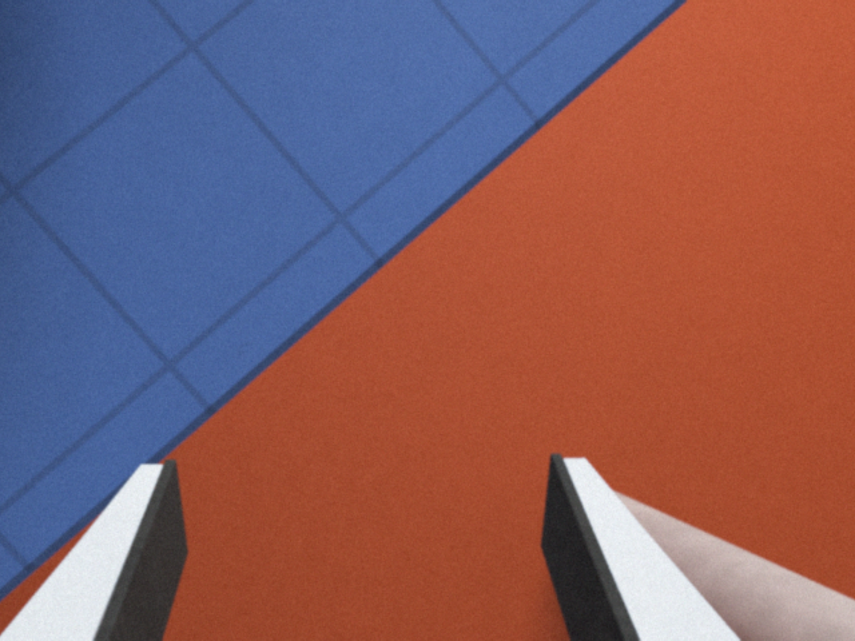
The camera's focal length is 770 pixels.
the spot at pixel (22, 178) side relative to gripper (left/right): left
Gripper-view vertical move to the spot at pixel (22, 178): up
